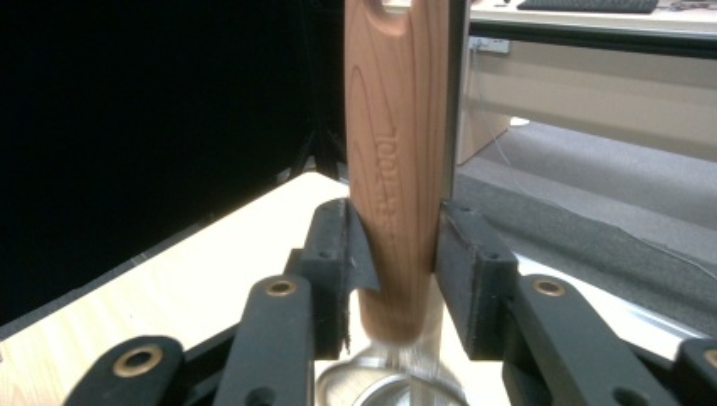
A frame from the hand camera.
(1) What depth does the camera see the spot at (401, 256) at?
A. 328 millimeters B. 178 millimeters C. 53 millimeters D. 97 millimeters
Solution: D.
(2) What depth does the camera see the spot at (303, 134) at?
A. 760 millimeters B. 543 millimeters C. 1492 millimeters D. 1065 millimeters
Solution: C.
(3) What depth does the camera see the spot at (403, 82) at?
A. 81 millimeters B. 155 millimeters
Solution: A.
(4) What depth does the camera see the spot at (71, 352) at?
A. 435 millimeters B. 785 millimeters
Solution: A.
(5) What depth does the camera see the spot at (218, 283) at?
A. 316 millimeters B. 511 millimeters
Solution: B.
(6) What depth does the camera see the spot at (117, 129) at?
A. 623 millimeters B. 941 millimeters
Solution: B.
